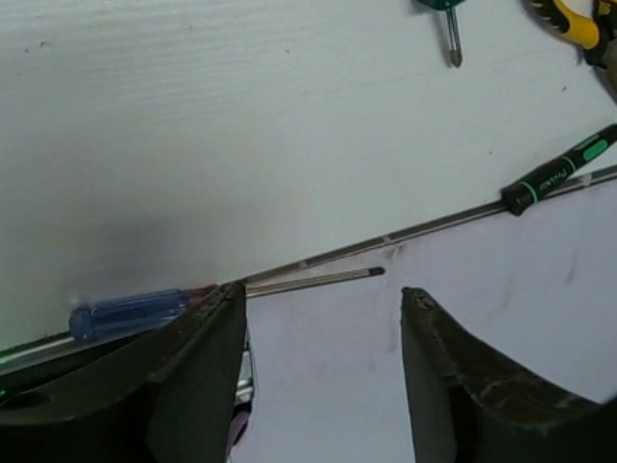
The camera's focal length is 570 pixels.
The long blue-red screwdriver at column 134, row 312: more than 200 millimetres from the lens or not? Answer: yes
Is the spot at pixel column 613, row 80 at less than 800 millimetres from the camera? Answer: yes
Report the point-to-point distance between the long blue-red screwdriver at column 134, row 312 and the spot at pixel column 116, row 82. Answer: ~112 millimetres
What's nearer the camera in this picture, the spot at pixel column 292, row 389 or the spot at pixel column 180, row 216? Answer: the spot at pixel column 180, row 216
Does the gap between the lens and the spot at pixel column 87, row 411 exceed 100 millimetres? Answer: no
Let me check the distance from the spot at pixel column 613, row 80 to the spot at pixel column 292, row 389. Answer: ~277 millimetres
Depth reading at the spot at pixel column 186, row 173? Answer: ~267 millimetres
